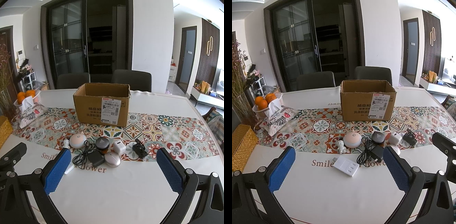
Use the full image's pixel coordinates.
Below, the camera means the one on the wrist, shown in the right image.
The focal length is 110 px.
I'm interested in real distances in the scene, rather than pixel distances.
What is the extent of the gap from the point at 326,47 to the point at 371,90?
3.244 m

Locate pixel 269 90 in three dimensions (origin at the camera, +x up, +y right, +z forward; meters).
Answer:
(0.422, -1.344, 1.567)

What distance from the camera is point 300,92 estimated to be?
0.819 metres

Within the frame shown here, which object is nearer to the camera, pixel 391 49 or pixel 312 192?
pixel 312 192

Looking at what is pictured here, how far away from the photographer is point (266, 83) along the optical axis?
162.5 centimetres

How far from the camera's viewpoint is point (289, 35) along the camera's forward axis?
1.250 metres

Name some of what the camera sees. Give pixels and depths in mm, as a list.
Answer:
- black round case (378, 138): 376 mm
- white flat hub (346, 165): 309 mm
- open cardboard box (367, 105): 435 mm
- white cube charger (395, 139): 351 mm
- white figurine (341, 146): 367 mm
- patterned tissue pouch (278, 118): 469 mm

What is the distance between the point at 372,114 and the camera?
0.464 m

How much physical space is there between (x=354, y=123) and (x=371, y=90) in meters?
0.196

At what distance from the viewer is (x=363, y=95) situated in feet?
1.343

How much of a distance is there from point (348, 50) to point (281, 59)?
1.167m

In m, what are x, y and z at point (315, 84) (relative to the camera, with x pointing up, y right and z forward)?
(0.241, -0.247, 0.884)

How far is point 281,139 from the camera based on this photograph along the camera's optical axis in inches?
16.81

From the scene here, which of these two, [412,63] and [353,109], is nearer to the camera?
[353,109]

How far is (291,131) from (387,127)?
0.459m

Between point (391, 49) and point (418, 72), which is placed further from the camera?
point (418, 72)

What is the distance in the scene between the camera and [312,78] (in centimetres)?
87.6

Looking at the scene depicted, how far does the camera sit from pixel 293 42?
134.1 cm
